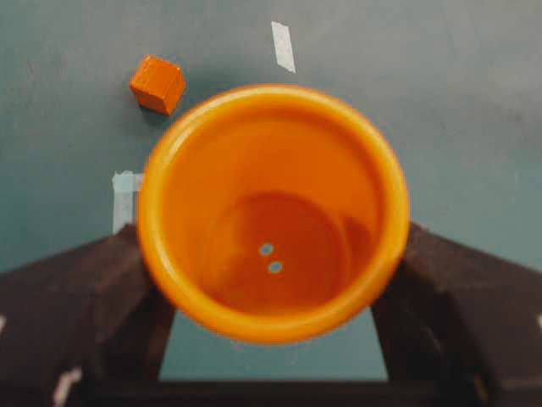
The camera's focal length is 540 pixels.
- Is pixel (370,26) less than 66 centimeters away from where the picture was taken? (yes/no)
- Yes
